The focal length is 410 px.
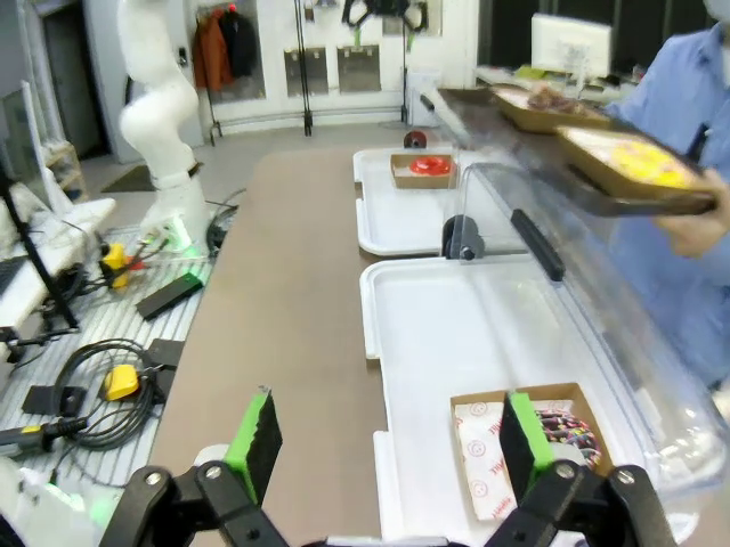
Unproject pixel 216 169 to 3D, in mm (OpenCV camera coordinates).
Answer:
(-1298, -986, 3334)

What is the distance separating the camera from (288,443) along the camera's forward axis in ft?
1.308

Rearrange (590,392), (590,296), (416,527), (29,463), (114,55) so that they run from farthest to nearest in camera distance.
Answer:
(114,55)
(29,463)
(590,392)
(416,527)
(590,296)

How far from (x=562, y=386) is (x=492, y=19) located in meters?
4.282

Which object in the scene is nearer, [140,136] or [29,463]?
[29,463]

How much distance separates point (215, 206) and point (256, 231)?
46.6cm

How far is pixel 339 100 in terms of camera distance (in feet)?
13.350

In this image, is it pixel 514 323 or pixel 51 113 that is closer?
pixel 514 323

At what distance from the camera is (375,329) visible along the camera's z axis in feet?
1.621

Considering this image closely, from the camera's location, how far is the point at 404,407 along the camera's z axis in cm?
42.1

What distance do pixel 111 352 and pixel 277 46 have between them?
3910 mm

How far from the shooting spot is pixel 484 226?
593 millimetres

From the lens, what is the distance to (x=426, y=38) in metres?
3.652

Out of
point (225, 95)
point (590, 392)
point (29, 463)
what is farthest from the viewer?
point (225, 95)

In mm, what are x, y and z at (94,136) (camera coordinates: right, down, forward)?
(-3568, -1929, 4363)

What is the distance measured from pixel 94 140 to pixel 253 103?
241.5 centimetres

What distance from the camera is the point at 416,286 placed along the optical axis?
57.6 centimetres

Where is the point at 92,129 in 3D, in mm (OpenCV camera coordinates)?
(-3579, -2016, 4325)

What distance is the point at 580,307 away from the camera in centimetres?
26.2

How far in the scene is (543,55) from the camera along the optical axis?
2.595 m

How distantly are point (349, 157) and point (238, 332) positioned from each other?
62.4 centimetres

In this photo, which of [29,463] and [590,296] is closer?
[590,296]

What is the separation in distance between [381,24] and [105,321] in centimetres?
392.7
